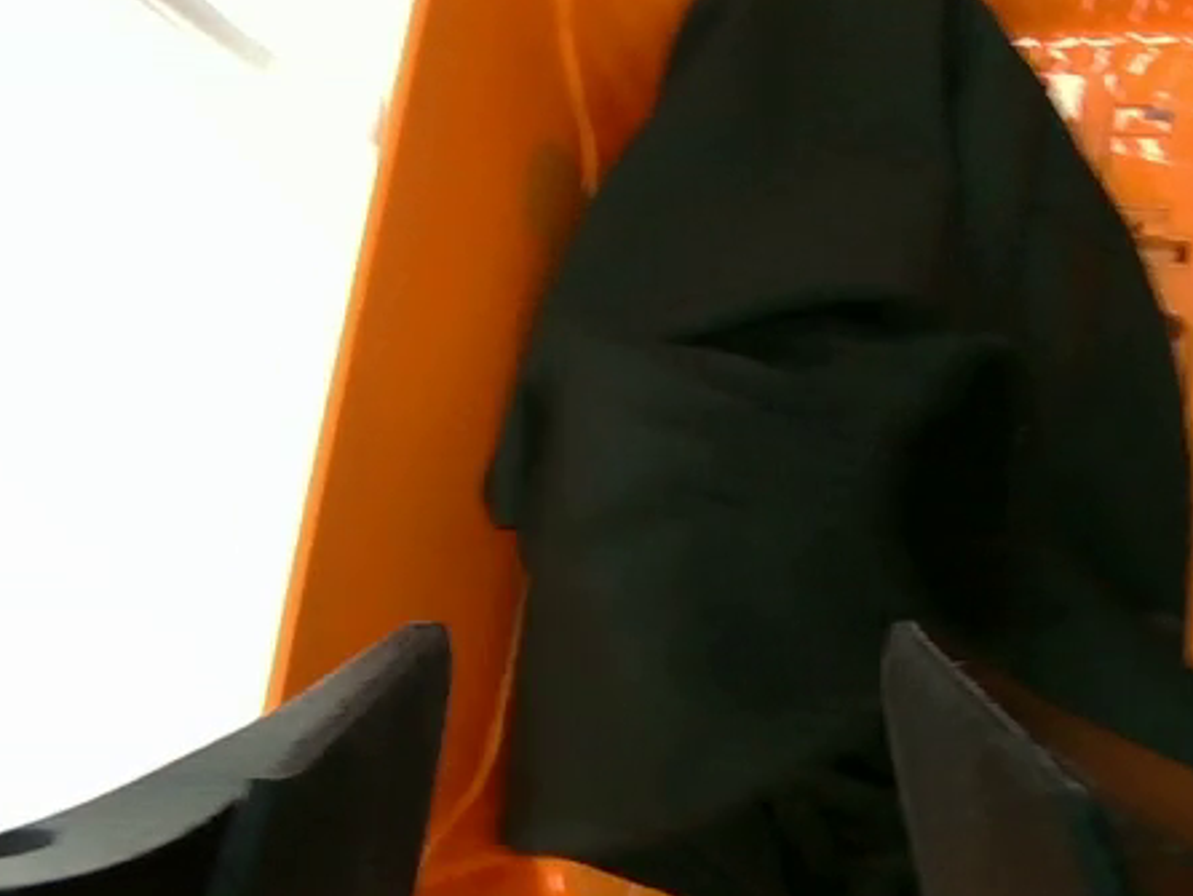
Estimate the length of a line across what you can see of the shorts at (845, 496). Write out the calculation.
Actual size ≈ 20.4 cm
Endpoints: (523, 569), (1186, 420)
Size in the image = √((1186 − 523)² + (569 − 420)²) = 680 px
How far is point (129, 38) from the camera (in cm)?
51.0
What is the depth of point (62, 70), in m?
0.519
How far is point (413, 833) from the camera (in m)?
0.130
